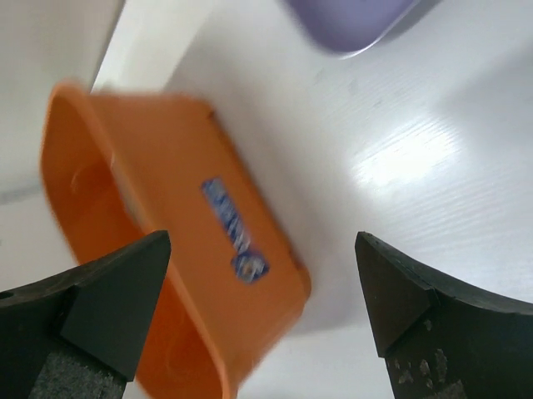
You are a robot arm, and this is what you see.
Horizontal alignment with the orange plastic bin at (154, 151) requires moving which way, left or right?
left
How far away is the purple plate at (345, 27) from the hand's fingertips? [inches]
about 9.1 inches
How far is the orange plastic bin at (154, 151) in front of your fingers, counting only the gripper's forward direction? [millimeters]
about 165 millimeters
